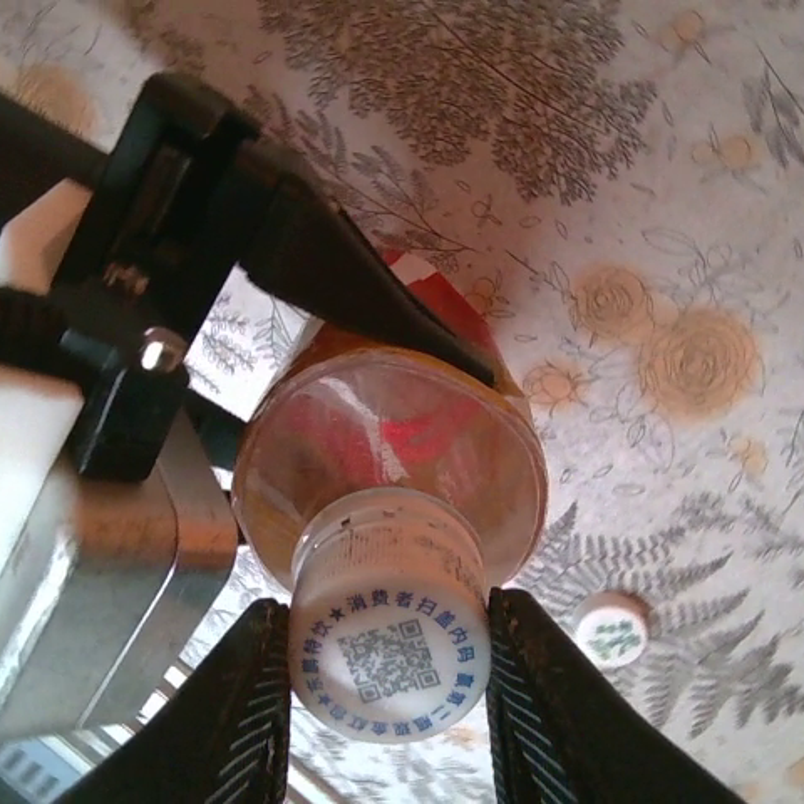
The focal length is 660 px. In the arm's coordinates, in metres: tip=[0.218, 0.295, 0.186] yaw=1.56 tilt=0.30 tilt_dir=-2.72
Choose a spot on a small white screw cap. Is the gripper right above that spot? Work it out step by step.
Small white screw cap: pixel (389, 647)
Spot straight below the gripper: (386, 626)
Offset right in the picture ≈ 0.001 m
Offset up in the picture ≈ 0.001 m
Picture right, in the arm's axes = (cos(yaw), sin(yaw)) = (cos(1.56), sin(1.56)) = (0.011, 1.000)
Picture up, in the arm's axes = (-sin(yaw), cos(yaw)) = (-1.000, 0.011)
Move = offset right × picture right + offset up × picture up = 0.001 × (0.011, 1.000) + 0.001 × (-1.000, 0.011) = (-0.001, 0.001) m
Target = tip + move = (0.218, 0.295) + (-0.001, 0.001) = (0.217, 0.296) m
Length of the move = √((-0.001)² + 0.001²) = 0.001 m
Lined up (within 0.02 m)? 0.001 < 0.02, so yes
